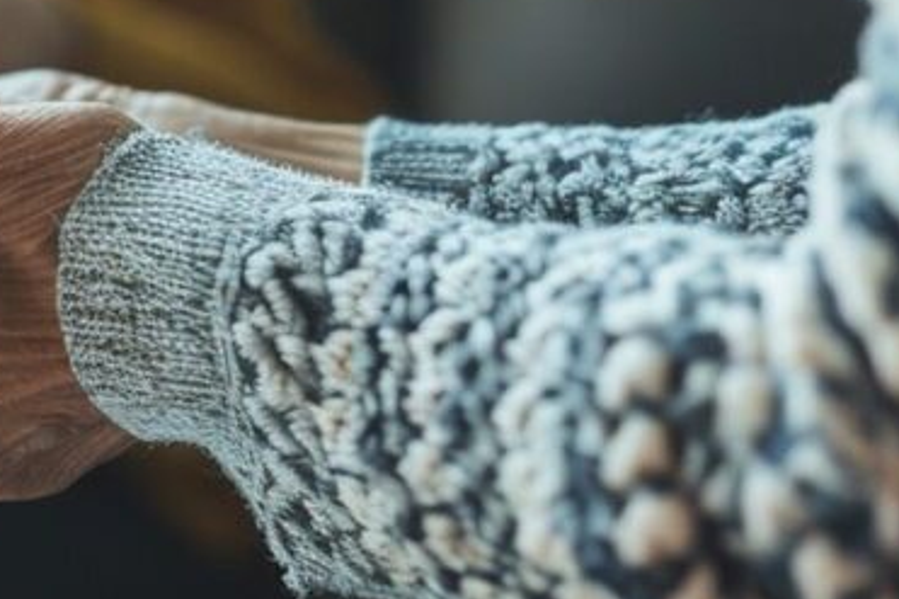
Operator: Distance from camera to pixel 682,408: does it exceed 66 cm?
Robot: Yes.
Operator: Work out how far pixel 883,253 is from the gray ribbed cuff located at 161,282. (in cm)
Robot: Straight line: 25 cm.
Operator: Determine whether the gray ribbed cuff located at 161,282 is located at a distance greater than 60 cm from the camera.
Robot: Yes.
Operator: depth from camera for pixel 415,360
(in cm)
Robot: Somewhere near 115 cm.
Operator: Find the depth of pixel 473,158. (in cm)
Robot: That's 138 cm.
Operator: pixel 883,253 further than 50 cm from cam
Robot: Yes.
